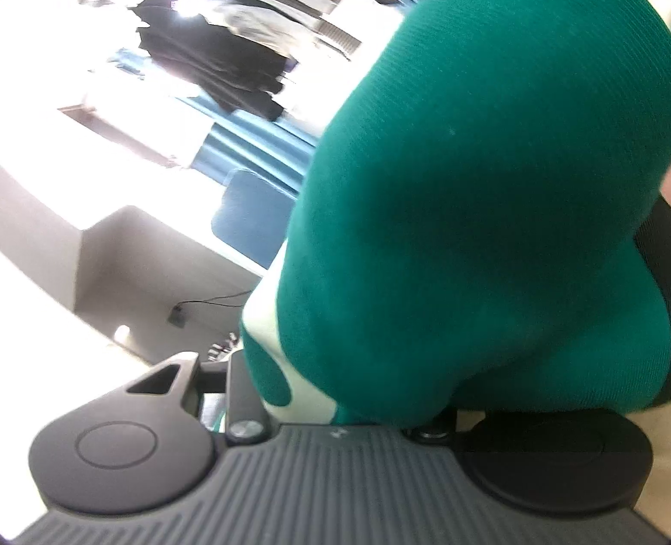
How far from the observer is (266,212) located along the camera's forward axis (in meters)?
1.469

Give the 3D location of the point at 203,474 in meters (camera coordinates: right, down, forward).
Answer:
(-0.023, 0.035, 0.043)

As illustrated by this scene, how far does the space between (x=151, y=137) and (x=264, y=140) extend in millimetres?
943

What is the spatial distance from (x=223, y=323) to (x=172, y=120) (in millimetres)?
1616

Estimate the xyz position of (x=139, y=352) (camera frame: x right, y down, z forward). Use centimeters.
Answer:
(-97.5, 40.4, 133.9)

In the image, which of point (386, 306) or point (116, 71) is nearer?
point (386, 306)

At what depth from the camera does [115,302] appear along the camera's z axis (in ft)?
4.690

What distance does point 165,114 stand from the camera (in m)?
2.010

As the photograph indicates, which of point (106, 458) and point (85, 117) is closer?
point (106, 458)

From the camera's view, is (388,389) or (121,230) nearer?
(388,389)

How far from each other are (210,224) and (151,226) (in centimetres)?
33.9

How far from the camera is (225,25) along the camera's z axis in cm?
104.2

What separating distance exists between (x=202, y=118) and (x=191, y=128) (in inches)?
4.70

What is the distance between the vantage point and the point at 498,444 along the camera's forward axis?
5.2 cm

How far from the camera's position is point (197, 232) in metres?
1.578

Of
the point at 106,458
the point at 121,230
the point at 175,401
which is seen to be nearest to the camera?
the point at 106,458

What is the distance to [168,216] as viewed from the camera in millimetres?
1530

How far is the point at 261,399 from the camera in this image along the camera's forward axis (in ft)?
0.230

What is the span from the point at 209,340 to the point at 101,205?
0.950 meters

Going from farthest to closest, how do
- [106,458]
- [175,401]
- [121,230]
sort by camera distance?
[121,230] > [175,401] > [106,458]

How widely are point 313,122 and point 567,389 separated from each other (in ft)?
8.049

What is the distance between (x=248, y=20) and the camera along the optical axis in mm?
1143

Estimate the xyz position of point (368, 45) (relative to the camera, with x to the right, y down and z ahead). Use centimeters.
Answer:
(24.0, -167.4, 192.7)
